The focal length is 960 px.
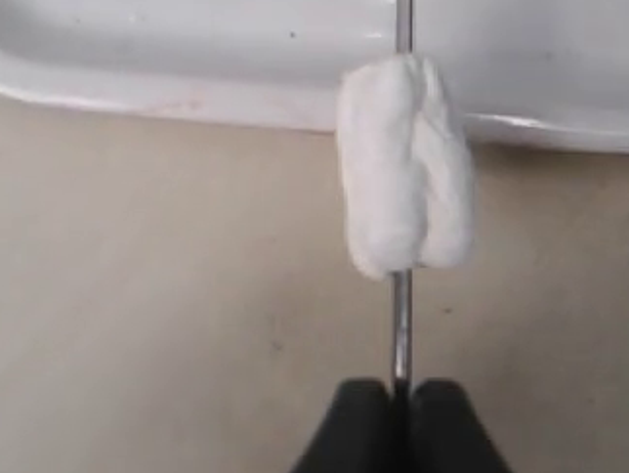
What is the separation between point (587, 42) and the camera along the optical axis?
0.561 feet

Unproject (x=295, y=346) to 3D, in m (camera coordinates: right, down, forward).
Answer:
(-0.003, 0.018, 0.159)

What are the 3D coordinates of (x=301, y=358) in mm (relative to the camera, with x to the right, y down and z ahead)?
(-2, 20, 159)

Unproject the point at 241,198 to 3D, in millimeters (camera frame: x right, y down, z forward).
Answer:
(-12, -6, 162)

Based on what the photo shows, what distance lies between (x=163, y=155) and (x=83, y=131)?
0.01 metres

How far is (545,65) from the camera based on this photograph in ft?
0.56

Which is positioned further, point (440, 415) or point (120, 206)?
point (120, 206)

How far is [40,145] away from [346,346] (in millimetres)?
60

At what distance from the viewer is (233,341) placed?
6.23 inches

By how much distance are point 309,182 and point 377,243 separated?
2.31 inches

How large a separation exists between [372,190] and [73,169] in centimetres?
7.0

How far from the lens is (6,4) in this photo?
16.0cm

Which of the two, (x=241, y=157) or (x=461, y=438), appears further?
(x=241, y=157)

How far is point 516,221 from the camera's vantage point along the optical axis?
16.6cm

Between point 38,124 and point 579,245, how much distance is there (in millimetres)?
94

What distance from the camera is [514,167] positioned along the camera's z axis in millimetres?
168

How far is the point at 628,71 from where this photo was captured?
17.0 centimetres

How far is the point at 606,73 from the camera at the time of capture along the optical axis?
0.558ft

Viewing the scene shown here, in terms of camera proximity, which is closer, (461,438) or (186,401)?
(461,438)

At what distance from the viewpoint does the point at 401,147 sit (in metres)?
0.11
